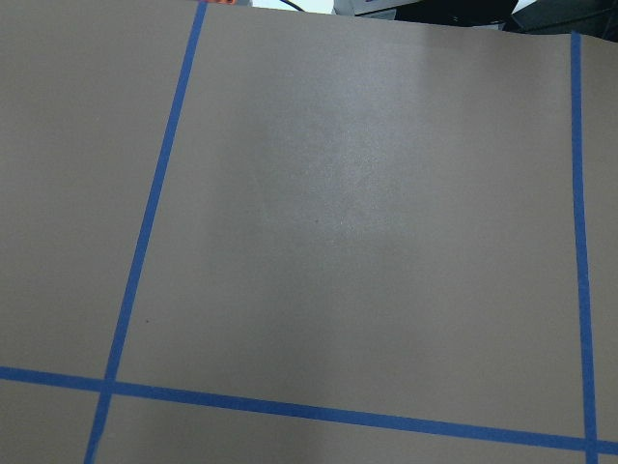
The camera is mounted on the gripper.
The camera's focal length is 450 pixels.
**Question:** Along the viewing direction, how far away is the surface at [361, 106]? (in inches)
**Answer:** The surface at [361, 106] sits about 17.7in away.

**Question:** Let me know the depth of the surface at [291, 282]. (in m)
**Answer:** It's 0.397m away.

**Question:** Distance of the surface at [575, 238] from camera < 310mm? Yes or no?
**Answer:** No

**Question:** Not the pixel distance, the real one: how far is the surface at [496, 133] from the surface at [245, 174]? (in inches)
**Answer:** About 9.8in.

